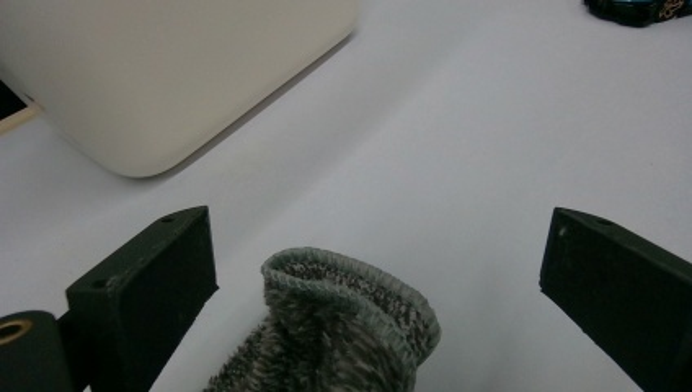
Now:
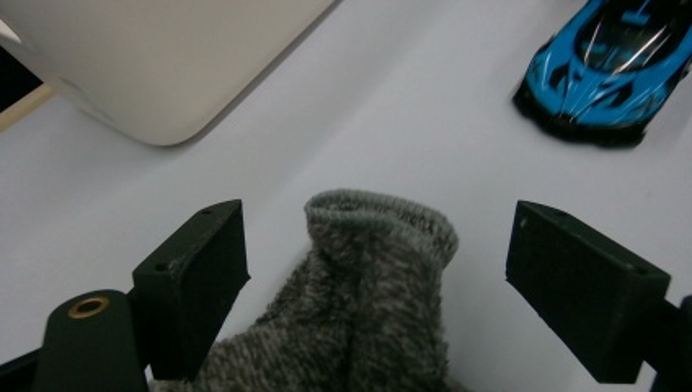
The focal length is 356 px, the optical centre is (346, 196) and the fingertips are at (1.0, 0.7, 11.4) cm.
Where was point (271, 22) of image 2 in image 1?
[268, 59]
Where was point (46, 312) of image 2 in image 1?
out of view
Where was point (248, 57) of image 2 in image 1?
[238, 94]
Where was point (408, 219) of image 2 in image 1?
[382, 296]
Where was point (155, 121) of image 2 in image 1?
[126, 152]
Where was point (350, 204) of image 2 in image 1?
[317, 267]
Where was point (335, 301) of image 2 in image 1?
[288, 384]
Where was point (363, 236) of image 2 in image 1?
[324, 312]
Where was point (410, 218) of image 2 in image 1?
[384, 294]
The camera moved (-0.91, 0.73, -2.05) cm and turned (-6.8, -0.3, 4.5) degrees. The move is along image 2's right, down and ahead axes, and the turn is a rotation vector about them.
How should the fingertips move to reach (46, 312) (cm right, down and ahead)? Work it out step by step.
In image 1: out of view, so can't triangulate
Depth ≈ 19.9 cm
Right of the camera ≈ -17.0 cm
Down from the camera ≈ 6.6 cm
Offset = (right, down, depth) - fingertips = (-17.0, 6.6, 19.9) - (1.0, 0.7, 11.4) = (-18.0, 5.9, 8.5) cm
Between the fingers? no
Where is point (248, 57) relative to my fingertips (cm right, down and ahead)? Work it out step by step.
In image 1: (238, 94)
Lens distortion: small
Corrected for the turn = (238, 94) rotated by (6.8, 0.3, -4.5) degrees = (226, 56)
Disparity in x = 226 - 248 = -22 px
Pixels from centre = 226 - 346 = -120 px
Depth = (focal length * move right - pixels from centre * move ahead) / disparity = (356 * (-0.91) - (-120) * (-2.05)) / (-22) = (-323.96 - 246) / (-22) = -569.96 / (-22) = 25.9 cm
Right of the camera = (x - centre x) * depth / focal length = (248 - 346) * 25.9 / 356 = -7.1 cm
Down from the camera = (y - centre y) * depth / focal length = (57 - 196) * 25.9 / 356 = -10.1 cm
Offset = (right, down, depth) - fingertips = (-7.1, -10.1, 25.9) - (1.0, 0.7, 11.4) = (-8.1, -10.8, 14.5) cm
Between the fingers? no
